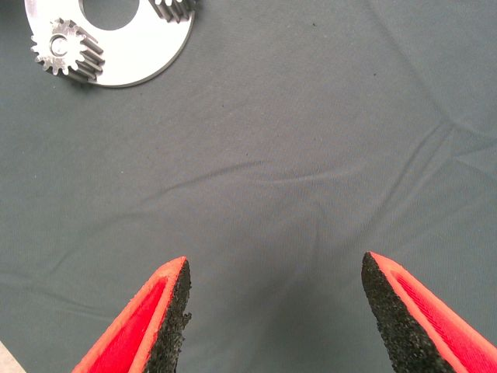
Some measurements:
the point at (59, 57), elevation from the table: 0.03 m.
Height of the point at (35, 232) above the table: 0.00 m.
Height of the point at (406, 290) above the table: 0.18 m.
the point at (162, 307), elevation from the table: 0.19 m.
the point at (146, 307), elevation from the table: 0.19 m.
